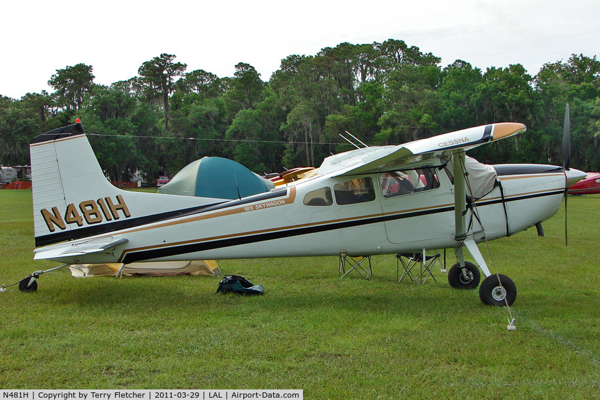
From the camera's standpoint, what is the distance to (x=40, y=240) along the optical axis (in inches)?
289

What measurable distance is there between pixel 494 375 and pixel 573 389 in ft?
2.13

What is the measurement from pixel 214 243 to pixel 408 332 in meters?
3.23

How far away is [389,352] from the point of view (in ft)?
16.5

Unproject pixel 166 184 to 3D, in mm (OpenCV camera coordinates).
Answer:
(-6215, -710, 21750)

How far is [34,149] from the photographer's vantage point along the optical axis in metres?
7.39

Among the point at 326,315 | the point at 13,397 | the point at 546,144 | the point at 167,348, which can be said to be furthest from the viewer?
the point at 546,144

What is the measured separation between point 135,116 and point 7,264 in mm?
61946

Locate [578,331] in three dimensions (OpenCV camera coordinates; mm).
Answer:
(3385, 1605, 5680)

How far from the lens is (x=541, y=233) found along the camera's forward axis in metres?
7.95

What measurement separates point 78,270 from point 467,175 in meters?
7.86

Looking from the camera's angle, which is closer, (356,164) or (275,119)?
(356,164)

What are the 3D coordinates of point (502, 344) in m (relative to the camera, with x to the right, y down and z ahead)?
(2.28, 1.63, 5.24)

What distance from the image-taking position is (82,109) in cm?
6694

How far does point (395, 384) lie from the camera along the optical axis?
425 centimetres

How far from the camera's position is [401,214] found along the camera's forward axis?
7441 mm

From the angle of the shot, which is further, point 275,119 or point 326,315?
point 275,119

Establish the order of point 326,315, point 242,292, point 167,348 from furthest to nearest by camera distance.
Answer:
point 242,292 → point 326,315 → point 167,348

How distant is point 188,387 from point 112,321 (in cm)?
243

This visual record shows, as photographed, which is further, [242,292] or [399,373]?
[242,292]

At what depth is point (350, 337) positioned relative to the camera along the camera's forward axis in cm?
555

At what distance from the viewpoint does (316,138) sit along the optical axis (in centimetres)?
6669

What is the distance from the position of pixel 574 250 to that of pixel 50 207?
40.9ft
